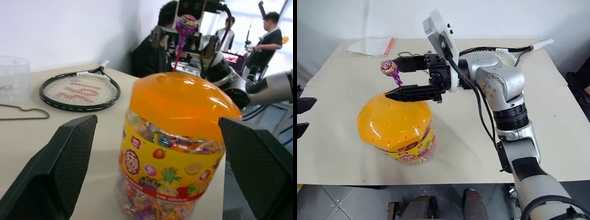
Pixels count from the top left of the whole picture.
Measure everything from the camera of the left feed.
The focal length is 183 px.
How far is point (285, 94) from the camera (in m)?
0.36
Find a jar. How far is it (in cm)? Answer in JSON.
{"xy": [176, 137], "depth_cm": 17.9}
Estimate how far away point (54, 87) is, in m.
0.60
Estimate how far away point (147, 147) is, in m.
0.20
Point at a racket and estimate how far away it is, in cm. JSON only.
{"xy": [80, 91], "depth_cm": 62.5}
